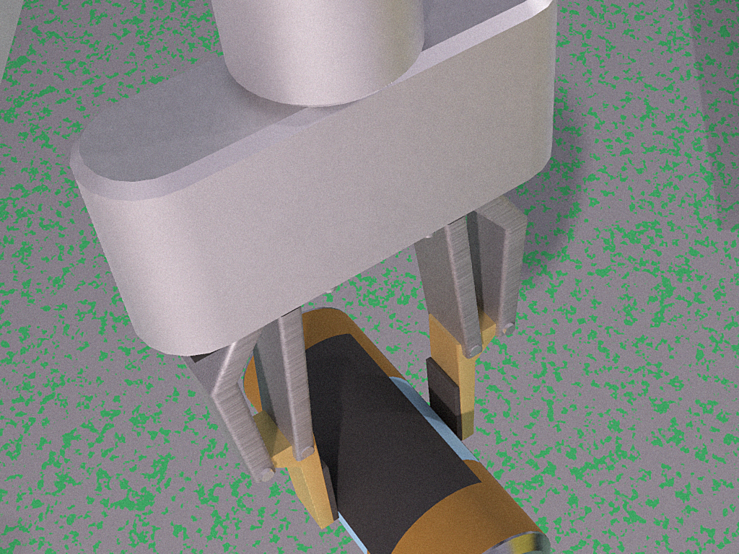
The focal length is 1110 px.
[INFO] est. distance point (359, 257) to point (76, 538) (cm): 30.2
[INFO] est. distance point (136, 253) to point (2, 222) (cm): 38.0
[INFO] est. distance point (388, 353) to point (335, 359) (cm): 16.4
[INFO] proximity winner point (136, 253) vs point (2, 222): point (136, 253)
